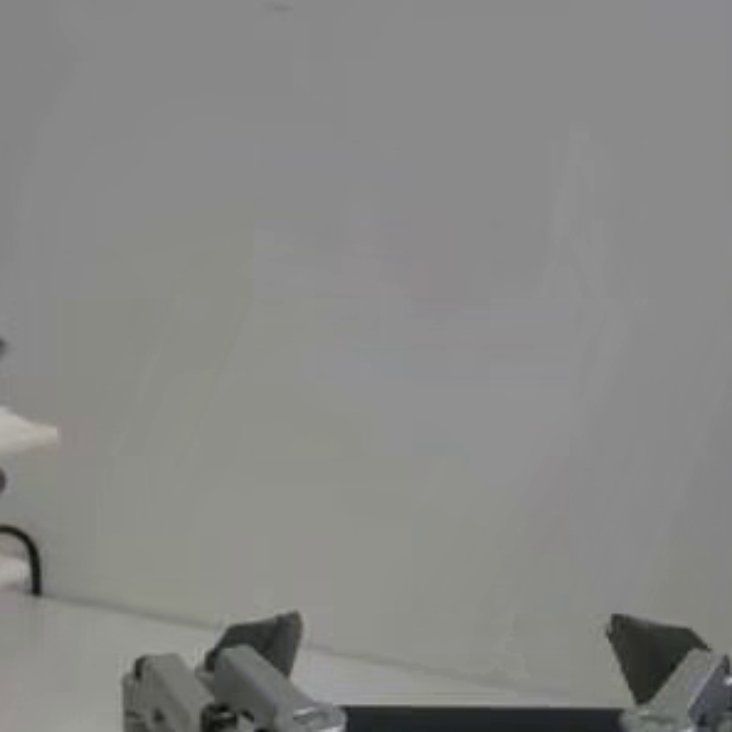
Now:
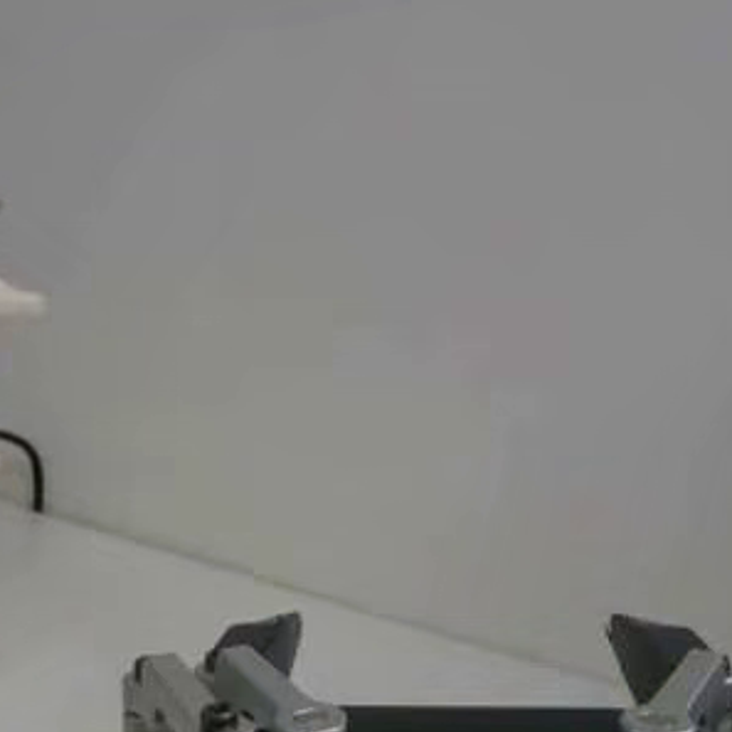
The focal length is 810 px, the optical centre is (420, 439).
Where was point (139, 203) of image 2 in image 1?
[111, 308]
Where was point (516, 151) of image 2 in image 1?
[445, 241]
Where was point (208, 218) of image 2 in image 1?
[176, 317]
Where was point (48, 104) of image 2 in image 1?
[20, 226]
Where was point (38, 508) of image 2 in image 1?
[37, 592]
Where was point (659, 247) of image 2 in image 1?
[576, 315]
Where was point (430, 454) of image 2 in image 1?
[394, 511]
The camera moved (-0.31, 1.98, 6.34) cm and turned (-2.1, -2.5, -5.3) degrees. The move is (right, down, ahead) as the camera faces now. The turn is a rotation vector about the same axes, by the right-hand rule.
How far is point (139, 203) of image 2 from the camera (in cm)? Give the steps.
Match in image 1: (111, 308)
Lens distortion: small
With the camera's turn undone = (111, 308) rotated by (2.1, 2.5, 5.3) degrees = (163, 253)
Disparity in y = 253 - 203 = 50 px
Pixels from centre = 253 - 439 = -186 px
Depth = (focal length * move down - pixels from centre * move ahead) / disparity = (810 * 1.98 - (-186) * 6.34) / 50 = (1603.8 - (-1179.24)) / 50 = 2783.04 / 50 = 55.7 cm
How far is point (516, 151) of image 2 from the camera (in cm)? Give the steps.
Match in image 1: (445, 241)
Lens distortion: small
With the camera's turn undone = (445, 241) rotated by (2.1, 2.5, 5.3) degrees = (501, 214)
Disparity in y = 214 - 151 = 63 px
Pixels from centre = 214 - 439 = -225 px
Depth = (focal length * move down - pixels from centre * move ahead) / disparity = (810 * 1.98 - (-225) * 6.34) / 63 = (1603.8 - (-1426.5)) / 63 = 3030.3 / 63 = 48.1 cm
